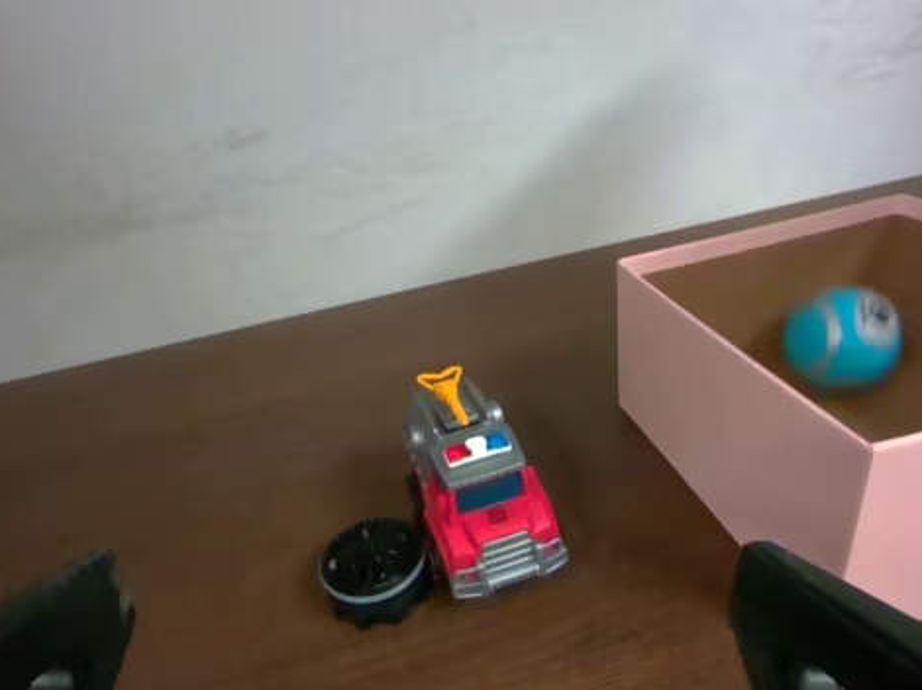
Query: The red toy truck at <479, 496>: left or right of the hand?
Result: That's right.
Query: Determine if the end effector, advanced 6.1 in along its pointing direction, would still be short of the blue ball at <840, 342>. Reply YES or NO.
Result: YES
Query: what depth is the red toy truck at <479, 496> at
Result: 11.2 in.
Query: Where is the blue ball at <840, 342> left-right relative to the gripper fingers, and how far?
Result: Probably 9.1 in to the right.
